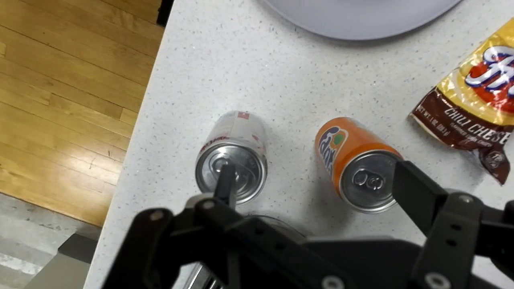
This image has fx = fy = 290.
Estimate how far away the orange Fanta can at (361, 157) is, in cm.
24.0
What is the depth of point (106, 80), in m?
1.155
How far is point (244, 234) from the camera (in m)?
0.090
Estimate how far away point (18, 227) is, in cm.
135.6
